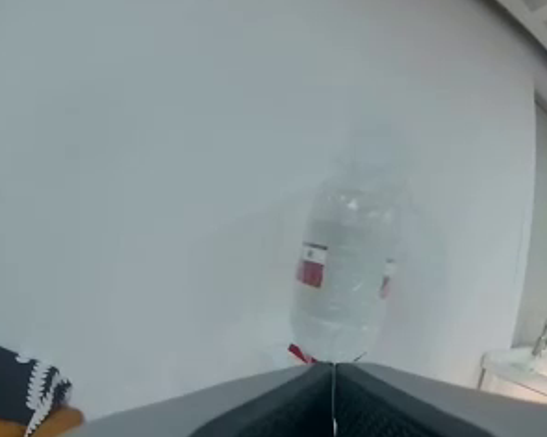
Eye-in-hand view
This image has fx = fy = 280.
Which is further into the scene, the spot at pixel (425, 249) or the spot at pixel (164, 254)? the spot at pixel (425, 249)
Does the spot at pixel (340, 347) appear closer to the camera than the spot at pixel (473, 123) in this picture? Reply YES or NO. YES
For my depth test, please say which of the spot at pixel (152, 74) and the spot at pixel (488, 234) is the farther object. the spot at pixel (488, 234)
